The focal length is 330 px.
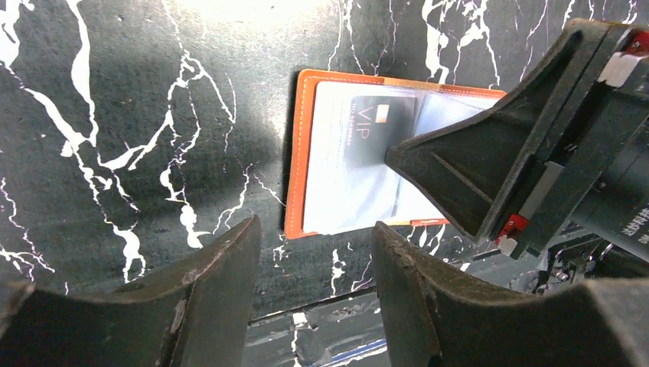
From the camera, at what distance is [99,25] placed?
0.143 meters

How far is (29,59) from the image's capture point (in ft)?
0.454

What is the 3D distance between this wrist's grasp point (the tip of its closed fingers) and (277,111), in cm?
7.4

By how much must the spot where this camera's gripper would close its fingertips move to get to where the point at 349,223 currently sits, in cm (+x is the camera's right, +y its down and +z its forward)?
(2.4, 0.8, 8.0)

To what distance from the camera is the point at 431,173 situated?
0.191 m

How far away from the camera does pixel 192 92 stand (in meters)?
0.167

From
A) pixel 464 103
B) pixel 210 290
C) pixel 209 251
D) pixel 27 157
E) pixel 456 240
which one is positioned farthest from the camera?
pixel 456 240

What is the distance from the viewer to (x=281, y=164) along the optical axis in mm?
201

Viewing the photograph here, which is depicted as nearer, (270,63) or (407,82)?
(270,63)

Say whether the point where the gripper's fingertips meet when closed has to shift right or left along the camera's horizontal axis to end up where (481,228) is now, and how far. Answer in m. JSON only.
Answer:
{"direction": "right", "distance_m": 0.082}

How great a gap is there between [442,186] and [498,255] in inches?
7.71

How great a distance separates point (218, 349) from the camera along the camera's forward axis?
0.298 ft

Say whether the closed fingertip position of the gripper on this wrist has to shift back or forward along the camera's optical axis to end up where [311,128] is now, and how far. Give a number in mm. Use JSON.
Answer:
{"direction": "forward", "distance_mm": 42}

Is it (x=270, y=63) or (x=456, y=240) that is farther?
(x=456, y=240)

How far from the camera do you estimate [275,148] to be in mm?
196

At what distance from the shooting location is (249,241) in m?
0.129

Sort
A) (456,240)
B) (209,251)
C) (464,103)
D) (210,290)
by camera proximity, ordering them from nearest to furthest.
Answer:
(210,290)
(209,251)
(464,103)
(456,240)

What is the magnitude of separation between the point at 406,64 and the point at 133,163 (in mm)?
168

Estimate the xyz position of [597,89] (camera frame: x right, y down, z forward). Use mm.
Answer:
(101, -35, 118)

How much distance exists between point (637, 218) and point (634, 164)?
2.0 centimetres

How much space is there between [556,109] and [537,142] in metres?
0.014

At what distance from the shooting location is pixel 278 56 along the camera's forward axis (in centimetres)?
17.7

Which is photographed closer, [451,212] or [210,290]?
[210,290]

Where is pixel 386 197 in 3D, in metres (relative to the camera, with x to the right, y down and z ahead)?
(0.047, 0.008, 0.232)

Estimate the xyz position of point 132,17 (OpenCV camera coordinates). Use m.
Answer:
(-0.084, -0.076, 0.146)

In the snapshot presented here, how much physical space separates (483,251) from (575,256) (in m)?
0.165
